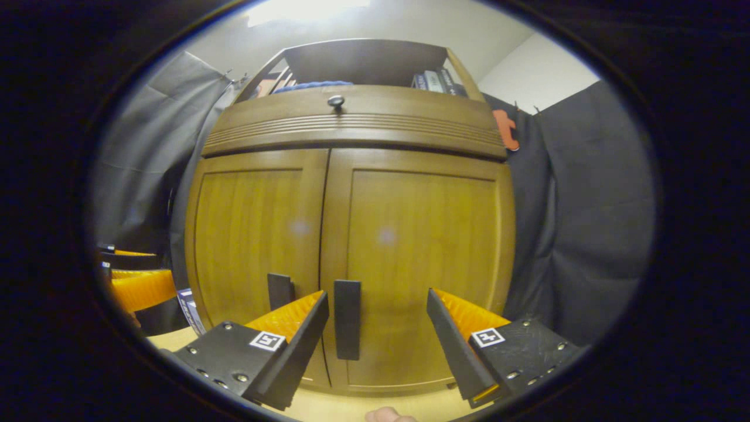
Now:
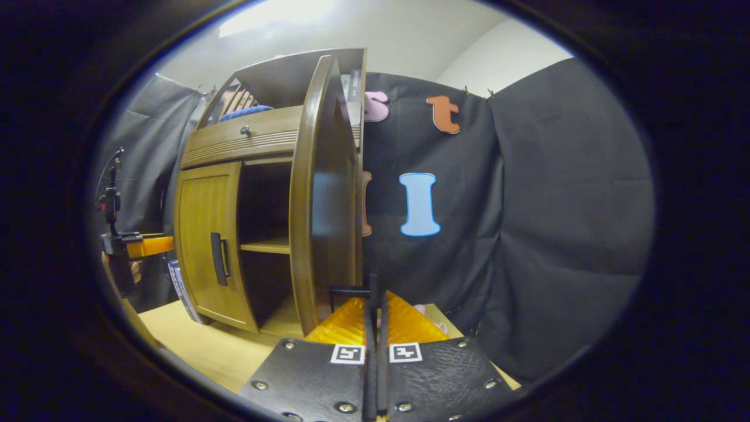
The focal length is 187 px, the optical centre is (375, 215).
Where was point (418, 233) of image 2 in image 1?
hidden
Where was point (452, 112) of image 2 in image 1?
[511, 128]
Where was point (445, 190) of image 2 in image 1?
hidden
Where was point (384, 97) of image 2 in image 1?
hidden
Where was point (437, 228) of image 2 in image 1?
hidden
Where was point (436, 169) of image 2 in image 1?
hidden
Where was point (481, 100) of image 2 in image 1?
[529, 117]
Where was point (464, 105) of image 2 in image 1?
[518, 121]
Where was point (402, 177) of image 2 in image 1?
hidden
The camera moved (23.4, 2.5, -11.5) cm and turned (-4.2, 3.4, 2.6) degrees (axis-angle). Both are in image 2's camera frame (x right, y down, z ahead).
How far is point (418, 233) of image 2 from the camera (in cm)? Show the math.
Match in image 1: hidden, so can't triangulate
Depth ≈ 76.2 cm
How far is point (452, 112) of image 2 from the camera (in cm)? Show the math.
Match in image 1: (511, 128)
Lens distortion: too large to triangulate
Depth ≈ 83.4 cm
